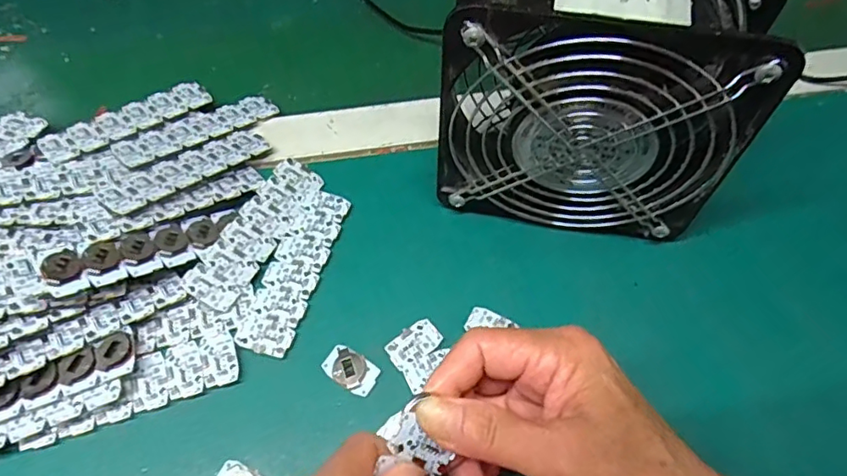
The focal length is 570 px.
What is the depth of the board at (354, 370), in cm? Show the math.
Edges: (328, 354), (375, 385)
True size ≈ 3.0 cm
Apparent size = √((375 − 328)² + (385 − 354)²) = 56 px
Distance = focal length × true size ÷ apparent size = 570 × 3.0 ÷ 56 = 30.5 cm
